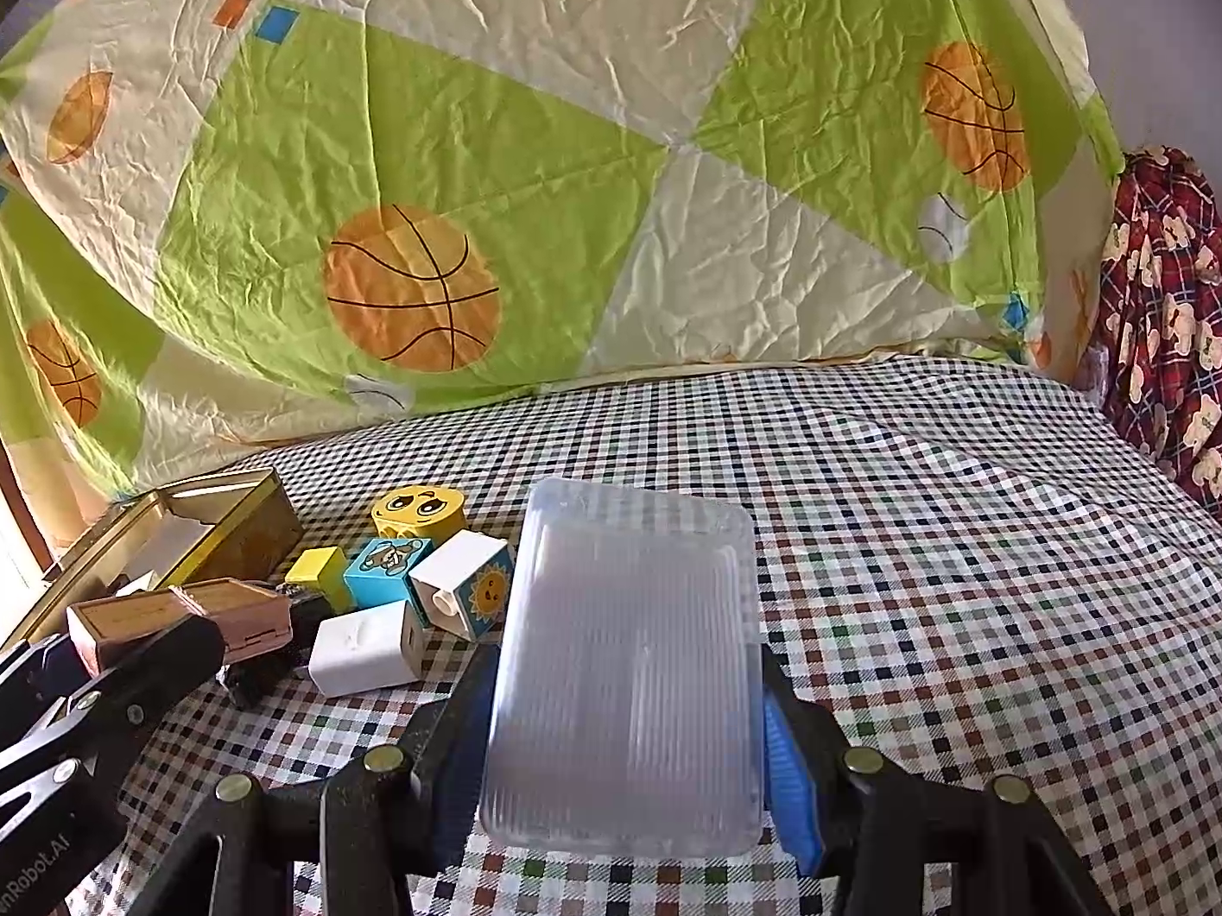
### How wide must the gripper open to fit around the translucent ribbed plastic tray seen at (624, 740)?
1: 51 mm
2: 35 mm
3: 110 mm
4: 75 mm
1

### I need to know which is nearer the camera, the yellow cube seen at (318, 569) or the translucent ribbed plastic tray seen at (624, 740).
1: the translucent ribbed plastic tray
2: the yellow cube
1

